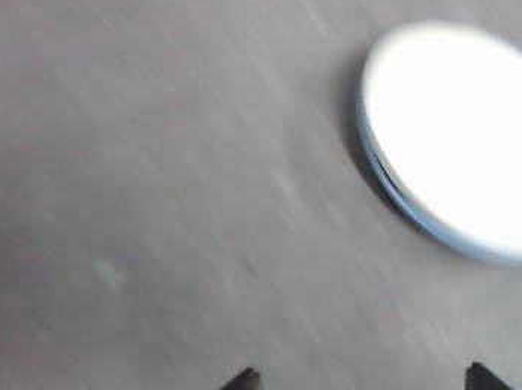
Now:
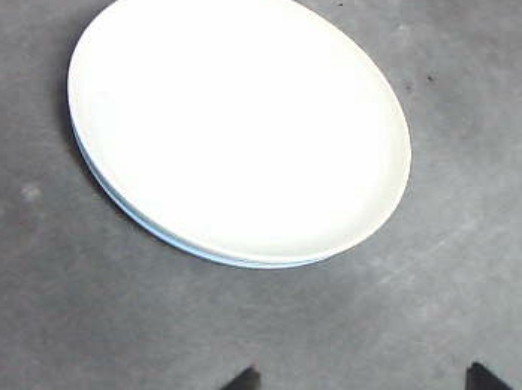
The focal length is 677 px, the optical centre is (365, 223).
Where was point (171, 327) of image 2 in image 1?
out of view
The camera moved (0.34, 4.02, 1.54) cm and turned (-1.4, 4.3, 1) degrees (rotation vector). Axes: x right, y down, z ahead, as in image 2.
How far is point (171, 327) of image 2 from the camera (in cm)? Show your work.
In image 1: out of view, so can't triangulate
Depth ~ 36.1 cm
